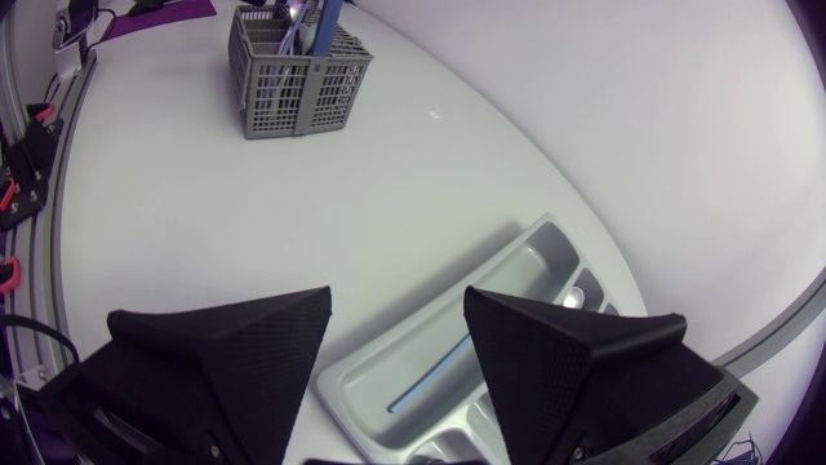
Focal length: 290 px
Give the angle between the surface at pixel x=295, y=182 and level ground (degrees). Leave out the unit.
0
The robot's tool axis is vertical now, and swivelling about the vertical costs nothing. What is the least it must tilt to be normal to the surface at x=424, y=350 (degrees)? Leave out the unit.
1
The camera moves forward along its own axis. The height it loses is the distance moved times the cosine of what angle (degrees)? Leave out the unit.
43
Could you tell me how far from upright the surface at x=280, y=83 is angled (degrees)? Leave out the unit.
3
